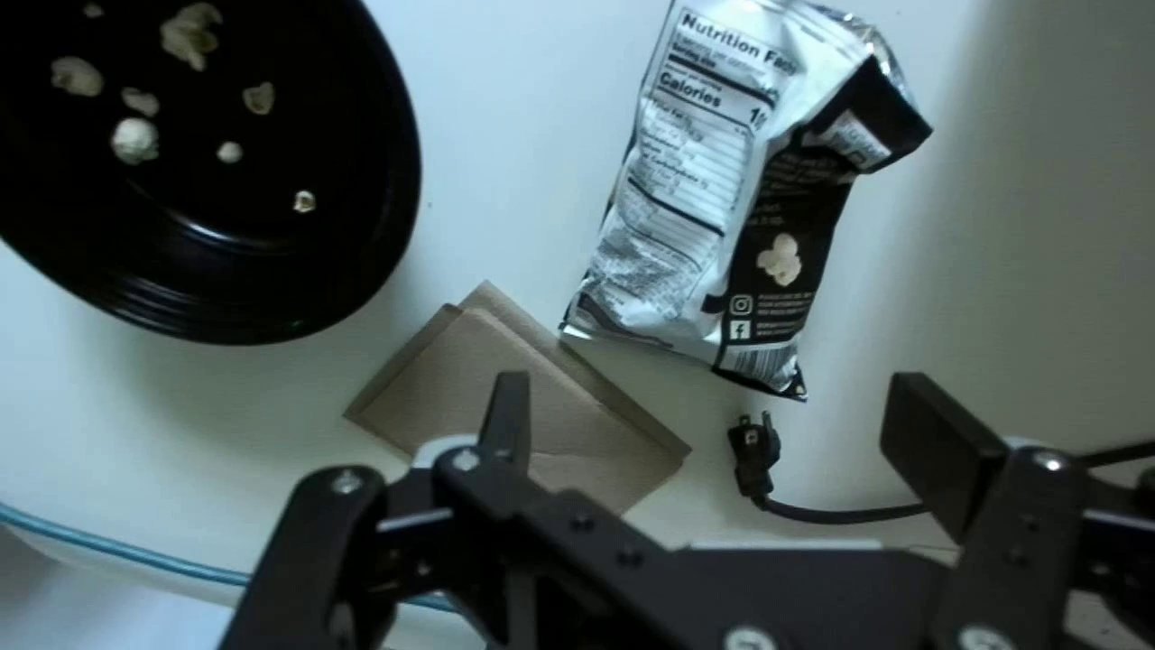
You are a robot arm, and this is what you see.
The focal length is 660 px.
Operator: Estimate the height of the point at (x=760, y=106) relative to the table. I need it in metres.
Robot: 0.056
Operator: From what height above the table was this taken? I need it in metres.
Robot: 0.293
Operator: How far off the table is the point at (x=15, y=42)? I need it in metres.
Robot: 0.021
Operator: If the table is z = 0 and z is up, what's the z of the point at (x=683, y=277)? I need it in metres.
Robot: 0.056
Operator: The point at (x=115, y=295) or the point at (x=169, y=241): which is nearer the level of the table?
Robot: point at (x=169, y=241)
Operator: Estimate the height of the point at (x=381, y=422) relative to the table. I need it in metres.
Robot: 0.000
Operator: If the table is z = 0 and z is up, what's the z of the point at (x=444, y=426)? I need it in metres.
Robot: 0.000
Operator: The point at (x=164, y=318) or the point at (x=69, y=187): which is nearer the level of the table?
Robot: point at (x=69, y=187)
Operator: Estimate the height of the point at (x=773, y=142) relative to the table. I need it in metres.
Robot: 0.059
